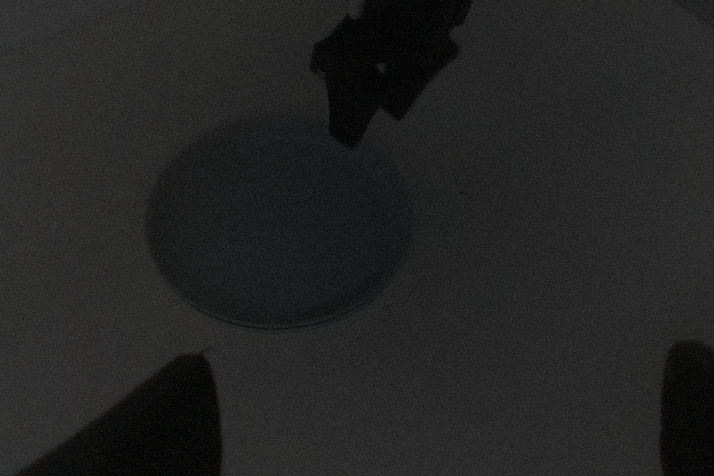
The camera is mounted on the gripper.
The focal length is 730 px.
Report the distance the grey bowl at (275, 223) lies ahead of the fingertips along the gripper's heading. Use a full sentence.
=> The along-axis distance from the fingertips to the grey bowl at (275, 223) works out to 40.1 cm.
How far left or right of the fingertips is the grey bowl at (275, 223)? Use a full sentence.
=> Seen from the wrist camera, the grey bowl at (275, 223) is offset from the fingertips by 10.6 cm to the left.
